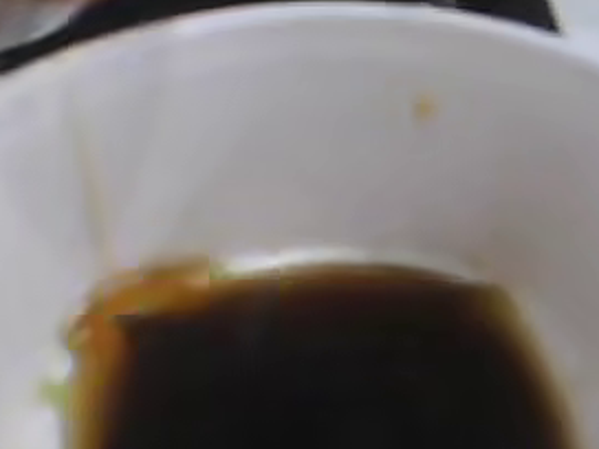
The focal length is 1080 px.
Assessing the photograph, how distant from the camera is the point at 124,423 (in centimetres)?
10.2

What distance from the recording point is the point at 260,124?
0.105 metres

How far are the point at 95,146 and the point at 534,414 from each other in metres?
0.049

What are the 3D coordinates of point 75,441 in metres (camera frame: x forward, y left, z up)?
(0.100, 0.021, -0.020)

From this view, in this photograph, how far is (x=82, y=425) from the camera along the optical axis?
10.1 cm

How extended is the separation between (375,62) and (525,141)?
1.6cm

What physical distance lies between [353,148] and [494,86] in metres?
0.015

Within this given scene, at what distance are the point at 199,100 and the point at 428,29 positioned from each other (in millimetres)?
22

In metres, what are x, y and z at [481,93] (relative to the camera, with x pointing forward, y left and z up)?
(0.102, -0.017, 0.012)

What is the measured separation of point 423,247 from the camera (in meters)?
0.113

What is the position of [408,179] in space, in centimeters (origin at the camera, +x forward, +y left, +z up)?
(10.9, -1.1, 0.5)

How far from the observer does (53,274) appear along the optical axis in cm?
9.9

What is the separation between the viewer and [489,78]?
0.330 ft

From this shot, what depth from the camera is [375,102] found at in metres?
0.105

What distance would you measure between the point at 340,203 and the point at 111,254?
2.4 cm

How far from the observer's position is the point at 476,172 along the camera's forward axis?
0.347 feet

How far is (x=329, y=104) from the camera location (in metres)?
0.105
